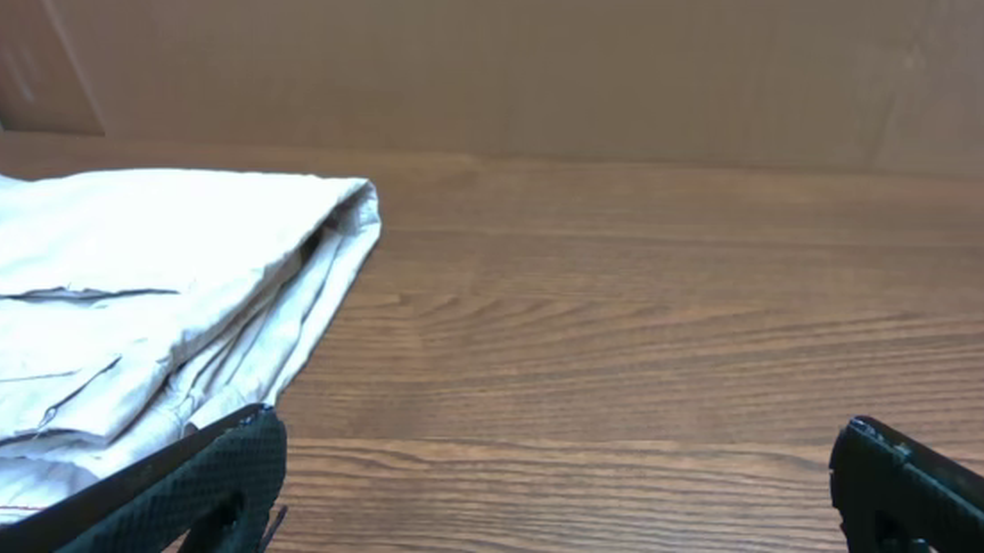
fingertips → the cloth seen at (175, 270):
12.8 inches.
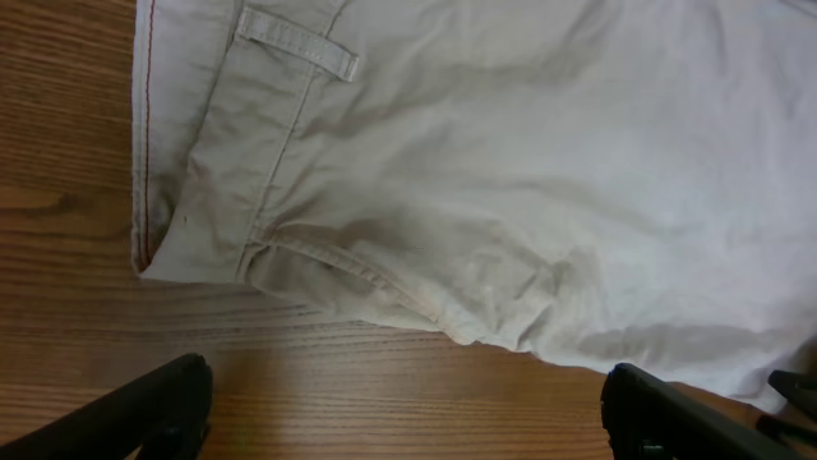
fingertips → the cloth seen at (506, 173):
6.2 inches.
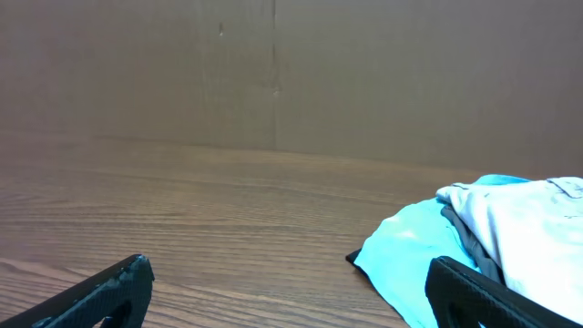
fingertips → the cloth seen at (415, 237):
12.7 inches.
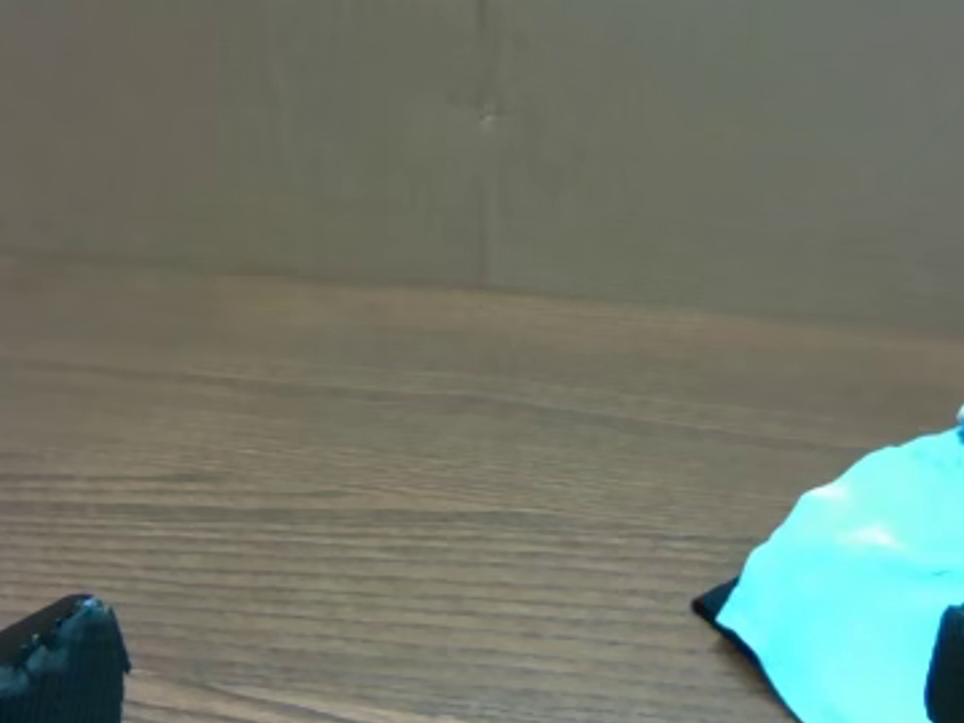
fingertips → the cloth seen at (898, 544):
12.6 inches.
